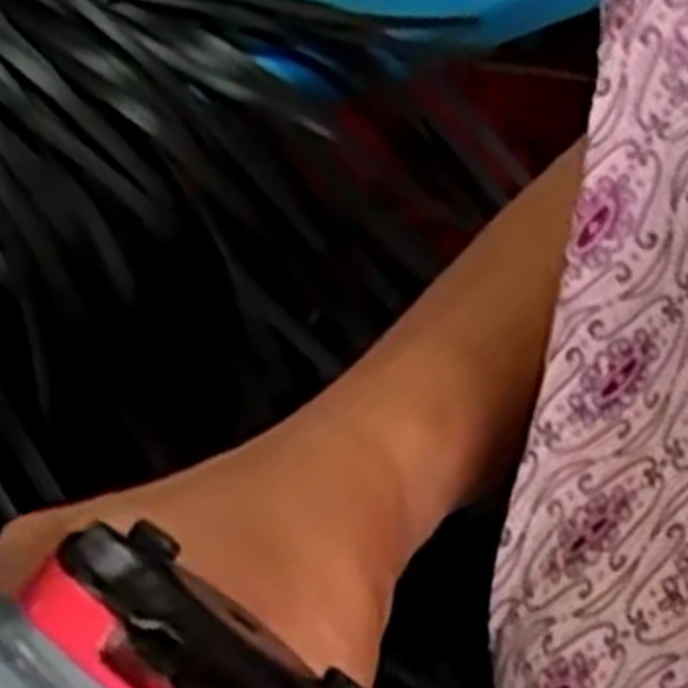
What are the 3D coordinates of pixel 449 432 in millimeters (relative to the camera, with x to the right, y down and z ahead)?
(26, 21, 317)

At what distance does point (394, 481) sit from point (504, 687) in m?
0.051

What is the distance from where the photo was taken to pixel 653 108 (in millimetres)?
263

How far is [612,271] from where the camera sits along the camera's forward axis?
274mm

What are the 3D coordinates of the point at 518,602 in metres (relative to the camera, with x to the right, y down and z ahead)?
(0.036, 0.054, 0.274)

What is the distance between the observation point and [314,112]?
0.574 meters

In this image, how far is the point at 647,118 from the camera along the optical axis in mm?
264

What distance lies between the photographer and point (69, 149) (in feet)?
1.701

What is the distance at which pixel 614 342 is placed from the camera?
10.90 inches

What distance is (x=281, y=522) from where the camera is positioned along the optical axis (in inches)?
10.61

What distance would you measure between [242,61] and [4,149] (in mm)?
121

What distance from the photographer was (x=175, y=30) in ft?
1.923

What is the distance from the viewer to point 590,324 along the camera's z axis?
0.279m

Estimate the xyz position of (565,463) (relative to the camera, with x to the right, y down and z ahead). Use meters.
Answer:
(0.047, 0.025, 0.276)
